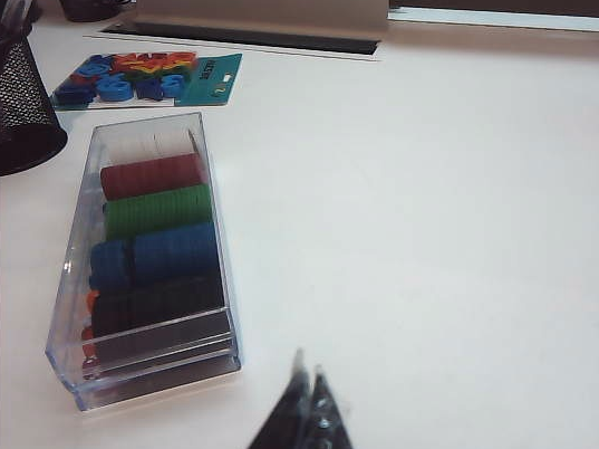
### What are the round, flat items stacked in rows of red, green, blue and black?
Poker chips or similar game counters.

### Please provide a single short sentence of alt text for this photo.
A robot gripper is positioned over a white table beside a clear box of coloured discs, with a mesh holder and a colourful packet nearby.

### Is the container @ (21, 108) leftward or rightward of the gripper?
Relative to my fingers, the container @ (21, 108) is on my left.

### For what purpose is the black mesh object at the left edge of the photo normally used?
It is normally used to hold pens, pencils and similar stationery.

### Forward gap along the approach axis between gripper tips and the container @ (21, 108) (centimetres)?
Moving straight along its axis, the tool tip reaches the level of the container @ (21, 108) after 29.6 centimeters.

